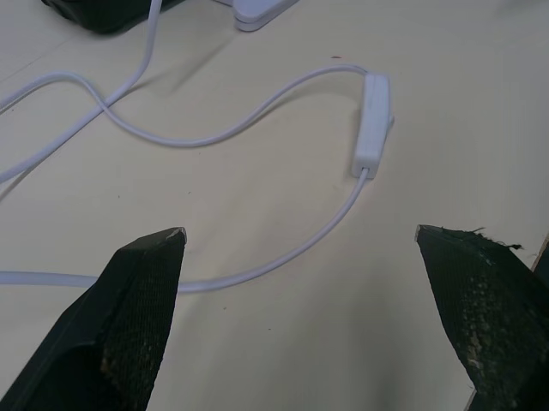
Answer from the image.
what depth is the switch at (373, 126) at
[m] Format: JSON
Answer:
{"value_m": 0.178}
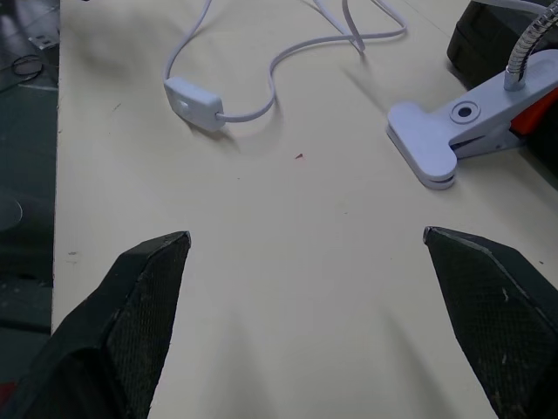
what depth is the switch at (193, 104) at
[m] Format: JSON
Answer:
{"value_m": 0.247}
